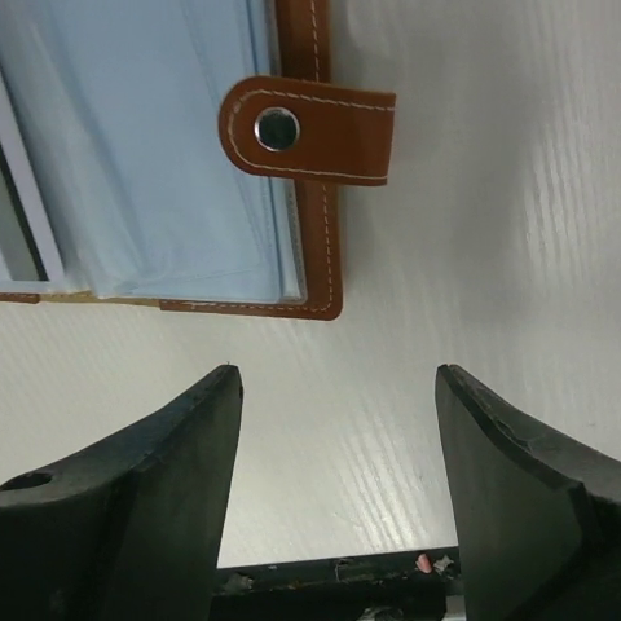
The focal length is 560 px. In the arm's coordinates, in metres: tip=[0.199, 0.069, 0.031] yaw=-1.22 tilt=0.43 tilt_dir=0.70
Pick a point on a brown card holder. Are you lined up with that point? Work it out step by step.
Brown card holder: at (339, 154)
Where the gripper would land: (351, 324)
Error right in the picture: about 0.001 m
Error up in the picture: about 0.057 m
Picture right, in the arm's axes = (cos(yaw), sin(yaw)) = (cos(-1.22), sin(-1.22)) = (0.344, -0.939)
Picture up, in the arm's axes = (-sin(yaw), cos(yaw)) = (0.939, 0.344)
Move = error right * picture right + error up * picture up = 0.001 * (0.344, -0.939) + 0.057 * (0.939, 0.344) = (0.054, 0.019) m
New position = tip + move = (0.199, 0.069) + (0.054, 0.019) = (0.253, 0.088) m
Length of the move = sqrt(0.054^2 + 0.019^2) = 0.057 m
Lined up (within 0.02 m)? 0.057 >= 0.02, so no
